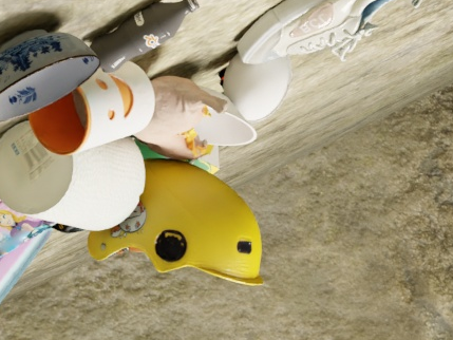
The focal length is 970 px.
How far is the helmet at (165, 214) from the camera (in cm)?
127.1
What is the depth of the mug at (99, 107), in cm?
97.4
